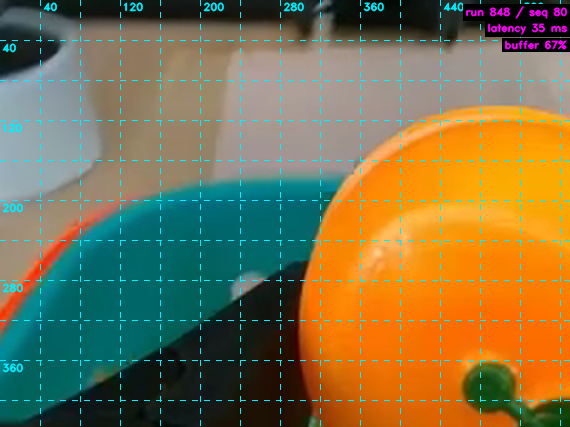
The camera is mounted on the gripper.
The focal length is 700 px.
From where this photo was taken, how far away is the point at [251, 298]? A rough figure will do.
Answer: 9cm
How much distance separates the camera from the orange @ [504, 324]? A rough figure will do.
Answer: 7cm
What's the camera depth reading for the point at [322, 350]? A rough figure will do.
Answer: 8cm
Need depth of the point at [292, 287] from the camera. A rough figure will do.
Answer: 9cm
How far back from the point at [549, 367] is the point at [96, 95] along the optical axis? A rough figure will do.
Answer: 45cm
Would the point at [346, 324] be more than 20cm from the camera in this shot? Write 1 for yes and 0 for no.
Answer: 0
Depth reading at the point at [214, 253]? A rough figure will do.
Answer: 28cm
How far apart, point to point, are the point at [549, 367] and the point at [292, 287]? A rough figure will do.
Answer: 4cm
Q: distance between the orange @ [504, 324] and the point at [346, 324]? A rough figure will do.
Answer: 2cm
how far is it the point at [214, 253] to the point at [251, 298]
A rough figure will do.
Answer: 19cm
